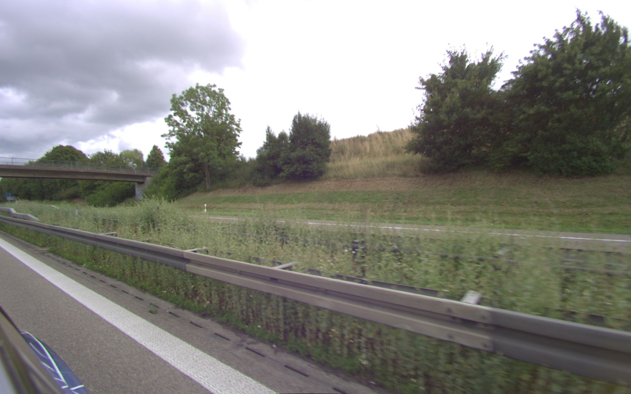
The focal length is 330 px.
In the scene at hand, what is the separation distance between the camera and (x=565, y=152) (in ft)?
54.5

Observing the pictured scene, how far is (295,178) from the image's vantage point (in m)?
30.2

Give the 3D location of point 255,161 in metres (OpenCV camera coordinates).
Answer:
(-6.54, -3.98, 38.79)

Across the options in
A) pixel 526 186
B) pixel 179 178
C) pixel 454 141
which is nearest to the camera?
pixel 526 186

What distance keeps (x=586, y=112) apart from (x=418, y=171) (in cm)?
958

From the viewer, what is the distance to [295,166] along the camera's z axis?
28118 millimetres

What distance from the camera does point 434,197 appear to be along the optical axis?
19842 mm

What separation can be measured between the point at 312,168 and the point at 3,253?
20.7 meters

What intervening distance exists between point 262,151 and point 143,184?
139 ft

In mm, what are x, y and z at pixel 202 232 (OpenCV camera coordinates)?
(-2380, 778, 7214)

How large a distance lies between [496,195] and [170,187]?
42216 mm

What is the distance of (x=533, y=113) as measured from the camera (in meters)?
15.6

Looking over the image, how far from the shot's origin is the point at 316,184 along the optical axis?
28.6 metres

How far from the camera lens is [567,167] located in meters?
16.3

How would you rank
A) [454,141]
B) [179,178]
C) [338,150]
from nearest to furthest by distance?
[454,141]
[338,150]
[179,178]

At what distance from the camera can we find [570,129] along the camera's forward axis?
16143 millimetres

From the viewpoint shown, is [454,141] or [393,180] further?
[393,180]

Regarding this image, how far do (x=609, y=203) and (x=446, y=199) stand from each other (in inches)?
277

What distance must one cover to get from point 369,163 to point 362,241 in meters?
22.6

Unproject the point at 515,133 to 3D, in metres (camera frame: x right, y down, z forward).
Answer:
(11.60, -3.42, 18.57)

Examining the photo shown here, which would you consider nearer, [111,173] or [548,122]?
[548,122]

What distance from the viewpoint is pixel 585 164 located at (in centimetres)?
1577

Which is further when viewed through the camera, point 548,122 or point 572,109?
point 548,122
